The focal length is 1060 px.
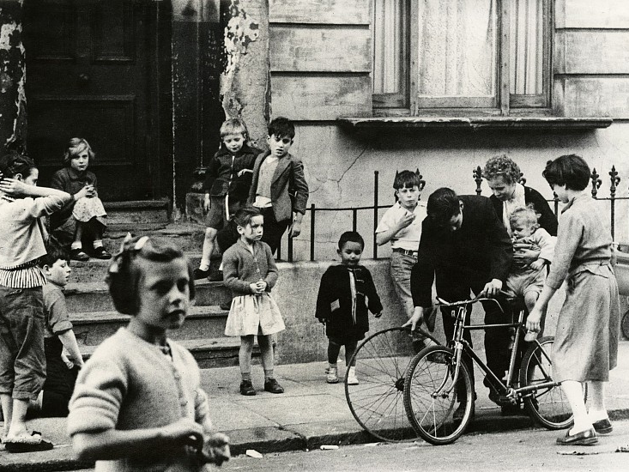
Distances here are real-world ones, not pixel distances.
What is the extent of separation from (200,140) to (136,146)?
2.20 ft

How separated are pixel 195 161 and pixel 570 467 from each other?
5655 mm

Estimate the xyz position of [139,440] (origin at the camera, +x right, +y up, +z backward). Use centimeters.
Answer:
(-49, -57, -295)

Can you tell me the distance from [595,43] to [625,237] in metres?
2.12

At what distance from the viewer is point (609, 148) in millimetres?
11482

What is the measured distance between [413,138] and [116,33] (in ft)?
10.5

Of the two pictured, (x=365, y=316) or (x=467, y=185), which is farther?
(x=467, y=185)

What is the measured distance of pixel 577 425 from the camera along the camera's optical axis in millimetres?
6968

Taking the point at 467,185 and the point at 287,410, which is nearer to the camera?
the point at 287,410

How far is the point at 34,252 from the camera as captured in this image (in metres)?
6.80

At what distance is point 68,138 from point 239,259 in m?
2.97

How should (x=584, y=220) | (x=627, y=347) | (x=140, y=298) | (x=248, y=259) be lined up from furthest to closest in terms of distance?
(x=627, y=347) > (x=248, y=259) > (x=584, y=220) > (x=140, y=298)

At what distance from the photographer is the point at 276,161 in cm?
926

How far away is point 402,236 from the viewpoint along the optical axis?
955 centimetres

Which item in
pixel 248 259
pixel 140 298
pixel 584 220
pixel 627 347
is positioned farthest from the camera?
pixel 627 347

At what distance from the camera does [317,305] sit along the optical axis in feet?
28.9

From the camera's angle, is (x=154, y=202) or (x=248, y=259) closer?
(x=248, y=259)

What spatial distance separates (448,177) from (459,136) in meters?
0.43

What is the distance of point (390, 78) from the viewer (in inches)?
433

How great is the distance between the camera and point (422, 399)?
23.0ft

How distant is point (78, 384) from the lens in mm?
2927

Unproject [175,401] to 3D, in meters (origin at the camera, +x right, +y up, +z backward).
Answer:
(-0.41, -0.49, -3.10)

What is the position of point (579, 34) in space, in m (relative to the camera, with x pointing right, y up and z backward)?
(2.85, 2.16, -11.36)
